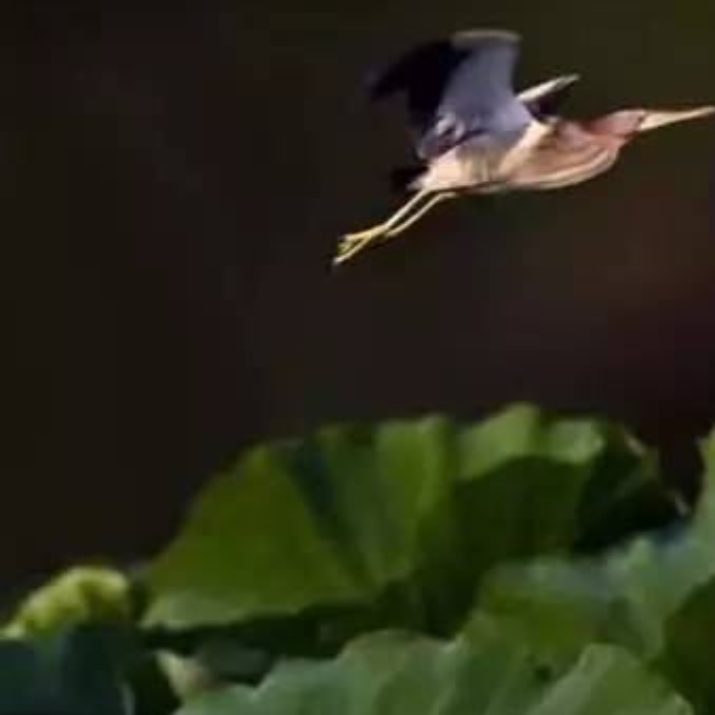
Query: How much distance separates the camera from the flying bird in centimetres? Reply in plain English.
Result: 251 centimeters.
